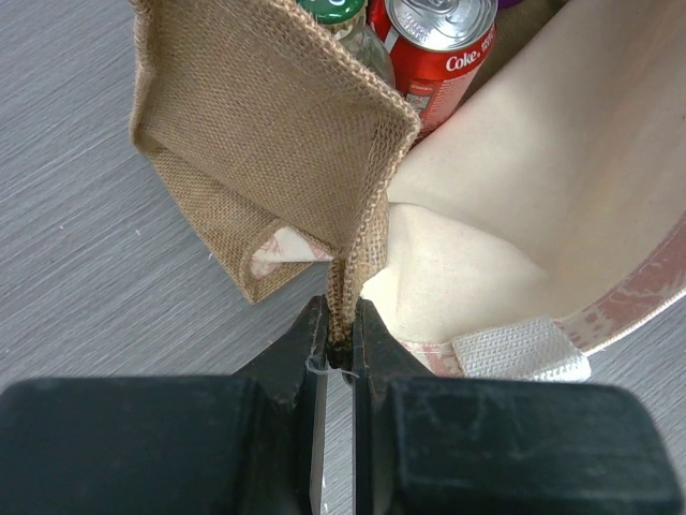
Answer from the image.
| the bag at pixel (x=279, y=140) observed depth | 5.7 in |
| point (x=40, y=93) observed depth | 12.2 in |
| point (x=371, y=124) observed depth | 4.6 in |
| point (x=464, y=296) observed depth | 7.5 in |
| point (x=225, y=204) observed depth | 8.4 in |
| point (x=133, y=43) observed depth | 12.5 in |
